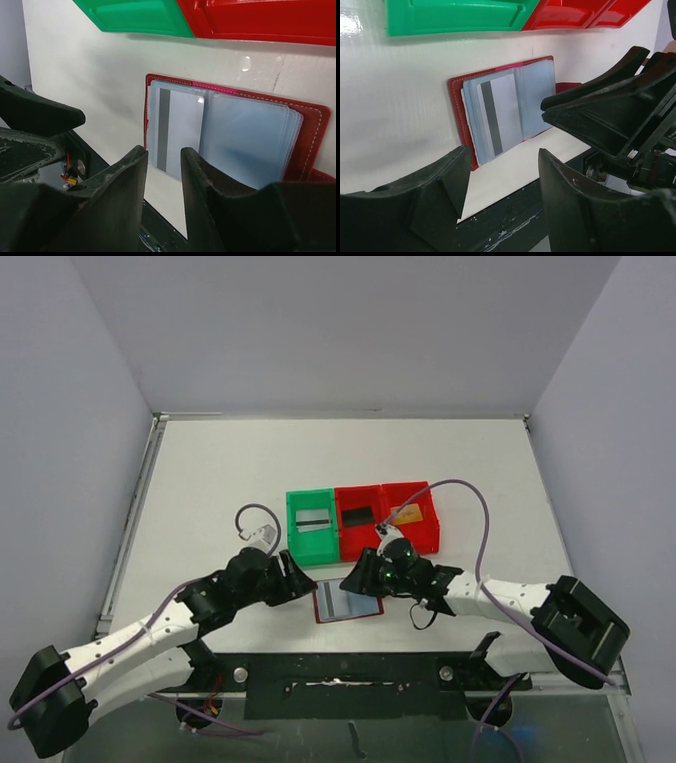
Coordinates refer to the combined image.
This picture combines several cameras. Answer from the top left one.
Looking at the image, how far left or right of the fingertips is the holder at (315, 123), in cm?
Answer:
right 9.4 cm
